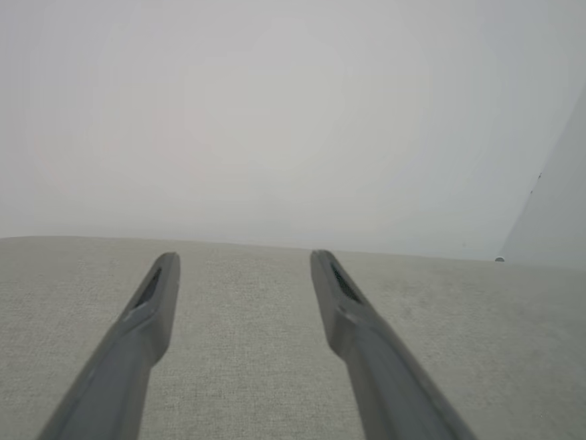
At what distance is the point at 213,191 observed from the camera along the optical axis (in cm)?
59.2

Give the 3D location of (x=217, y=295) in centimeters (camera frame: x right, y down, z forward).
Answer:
(-8.2, 8.1, 35.0)

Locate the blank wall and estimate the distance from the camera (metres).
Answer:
(221, 114), 0.540 metres

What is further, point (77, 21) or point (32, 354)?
point (77, 21)

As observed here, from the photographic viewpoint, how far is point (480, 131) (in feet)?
2.26

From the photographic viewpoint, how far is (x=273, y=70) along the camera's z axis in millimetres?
530

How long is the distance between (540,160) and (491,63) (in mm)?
265

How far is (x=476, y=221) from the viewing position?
78.3cm

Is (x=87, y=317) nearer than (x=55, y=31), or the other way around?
(x=87, y=317)

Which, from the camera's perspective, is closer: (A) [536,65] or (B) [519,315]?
(B) [519,315]

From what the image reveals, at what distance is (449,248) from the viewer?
31.34 inches

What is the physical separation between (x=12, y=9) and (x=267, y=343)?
555 mm

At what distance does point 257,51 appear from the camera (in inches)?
20.10

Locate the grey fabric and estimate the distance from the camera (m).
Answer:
(248,355), 0.285 m

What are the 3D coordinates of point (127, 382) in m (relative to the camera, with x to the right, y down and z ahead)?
(-0.033, 0.033, 0.063)

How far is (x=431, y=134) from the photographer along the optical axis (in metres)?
0.66

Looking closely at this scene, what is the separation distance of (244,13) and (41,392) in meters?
0.53

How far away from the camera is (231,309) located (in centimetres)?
33.3

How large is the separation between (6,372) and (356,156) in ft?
1.92
